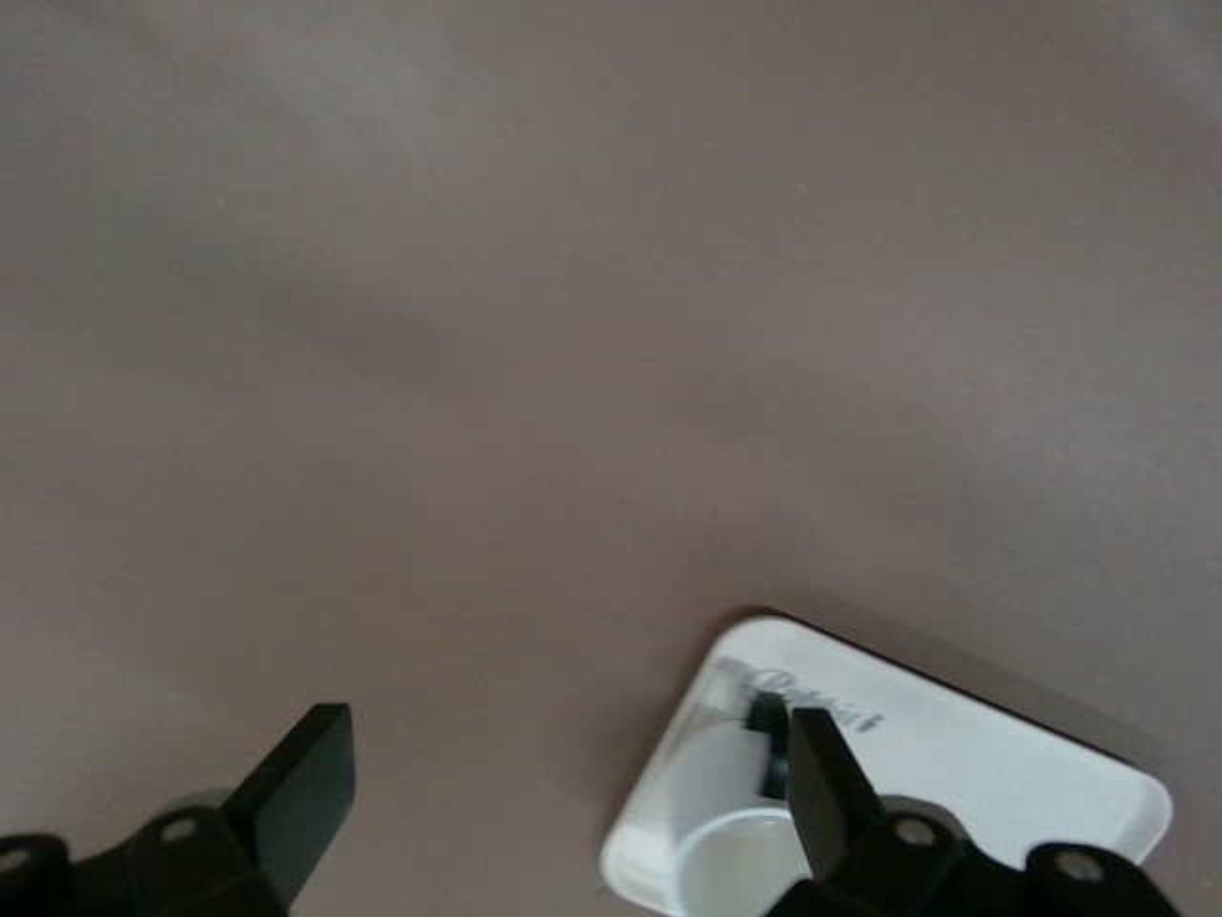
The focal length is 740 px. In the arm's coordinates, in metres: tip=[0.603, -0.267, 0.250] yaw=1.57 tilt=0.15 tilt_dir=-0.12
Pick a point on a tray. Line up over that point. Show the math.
Tray: pixel (1032, 788)
Where the gripper would land: (606, 468)
Error right in the picture: about 0.260 m
Error up in the picture: about -0.210 m
Picture right, in the arm's axes = (cos(yaw), sin(yaw)) = (cos(1.57), sin(1.57)) = (0.001, 1.000)
Picture up, in the arm's axes = (-sin(yaw), cos(yaw)) = (-1.000, 0.001)
Move = error right * picture right + error up * picture up = 0.260 * (0.001, 1.000) + (-0.210) * (-1.000, 0.001) = (0.210, 0.260) m
Target = tip + move = (0.603, -0.267) + (0.210, 0.260) = (0.813, -0.007) m
Distance to move = sqrt(0.210^2 + 0.260^2) = 0.334 m
Lined up already (within 0.02 m)? 0.334 >= 0.02, so no
